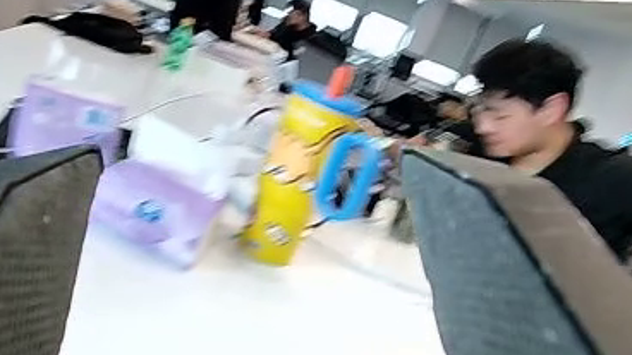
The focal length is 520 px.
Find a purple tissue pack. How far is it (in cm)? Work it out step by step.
Location: (52, 120)
Endpoints: (15, 116), (118, 132)
Size in the image = sqrt((118 - 15)^2 + (132 - 116)^2) = 104 px
Real size: about 10.1 cm
Distance = focal length * real size / size in the image = 520 * 10.1 / 104 = 50.5 cm
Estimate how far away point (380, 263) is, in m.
0.706
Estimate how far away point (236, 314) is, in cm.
47.0
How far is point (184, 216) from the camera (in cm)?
49.8
